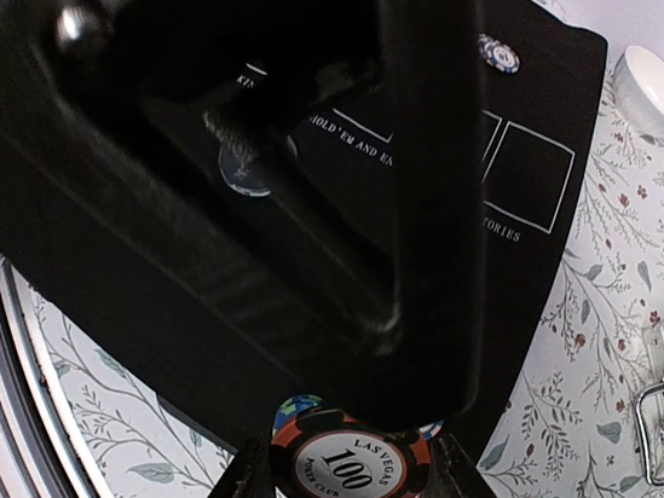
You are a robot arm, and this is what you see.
Question: Depth ordering question: the bench at x=585, y=357 in front of the black mat at x=555, y=91 relative to the camera? (Y/N)
Answer: Y.

Question: Estimate the distance from the camera to the red-and-black poker chip at x=344, y=467. Answer in inches.
Answer: Roughly 3.5 in.

Question: What's the depth to the surface at x=599, y=426? Answer in inches.
Answer: Roughly 10.8 in.

Question: What's the z-distance of the surface at x=282, y=407 from the camera? Answer in inches.
Answer: Roughly 9.5 in.

